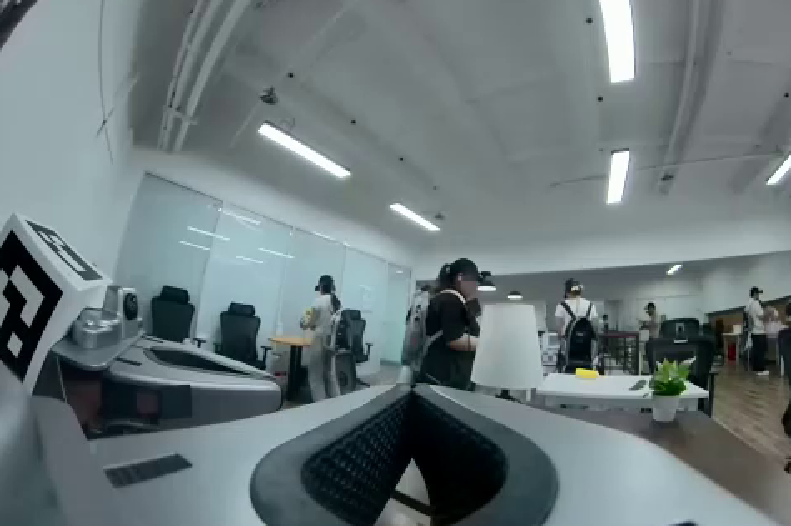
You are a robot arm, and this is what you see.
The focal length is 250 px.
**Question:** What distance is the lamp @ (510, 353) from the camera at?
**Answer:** 46.9 centimeters.

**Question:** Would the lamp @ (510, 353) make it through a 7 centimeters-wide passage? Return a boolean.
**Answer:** False

